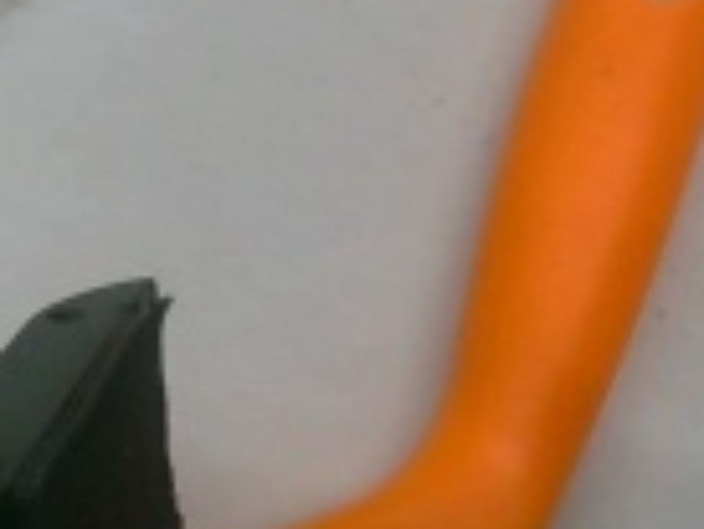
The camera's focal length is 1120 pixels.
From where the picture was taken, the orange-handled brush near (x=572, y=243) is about 14.3 centimetres away.
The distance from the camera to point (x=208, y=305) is 16.0 centimetres.
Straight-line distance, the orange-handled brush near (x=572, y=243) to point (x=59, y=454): 8.5 centimetres.
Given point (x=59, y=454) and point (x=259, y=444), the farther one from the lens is point (x=259, y=444).
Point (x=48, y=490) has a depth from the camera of 7.1 centimetres.
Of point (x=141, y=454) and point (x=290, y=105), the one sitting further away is point (x=290, y=105).
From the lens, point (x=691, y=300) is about 15.5 centimetres away.
